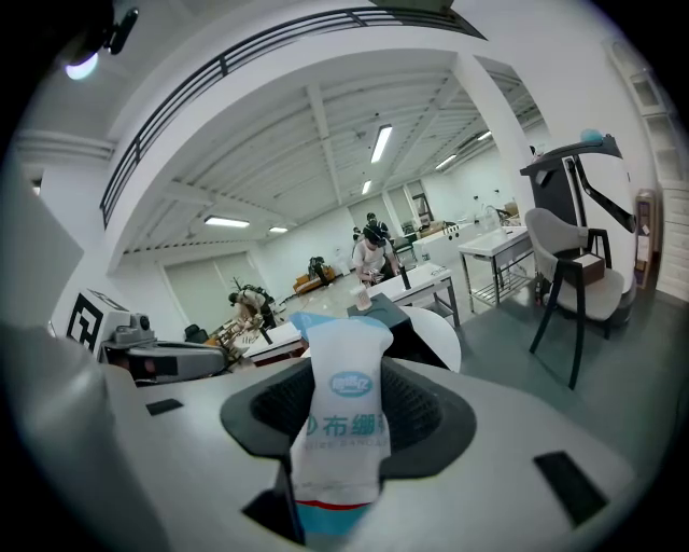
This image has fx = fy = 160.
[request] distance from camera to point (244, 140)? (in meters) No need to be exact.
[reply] 1.54m.
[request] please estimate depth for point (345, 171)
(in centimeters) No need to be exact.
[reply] 403cm.
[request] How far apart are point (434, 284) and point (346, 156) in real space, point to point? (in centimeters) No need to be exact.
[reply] 360cm.
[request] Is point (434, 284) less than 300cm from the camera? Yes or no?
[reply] Yes.
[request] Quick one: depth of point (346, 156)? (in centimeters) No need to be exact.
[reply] 324cm.
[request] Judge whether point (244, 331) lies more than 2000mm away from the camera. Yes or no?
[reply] Yes.
